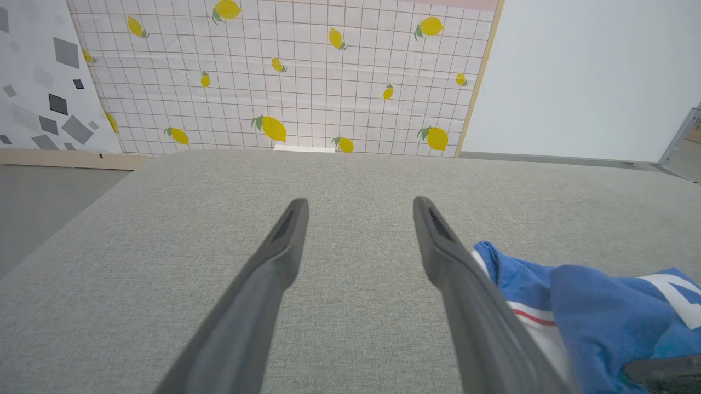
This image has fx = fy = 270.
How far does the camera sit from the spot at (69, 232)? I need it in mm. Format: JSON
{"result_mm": 273}

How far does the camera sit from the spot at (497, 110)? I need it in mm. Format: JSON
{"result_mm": 1025}

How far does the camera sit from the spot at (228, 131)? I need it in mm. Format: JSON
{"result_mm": 885}

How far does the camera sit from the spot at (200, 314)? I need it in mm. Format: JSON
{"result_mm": 201}

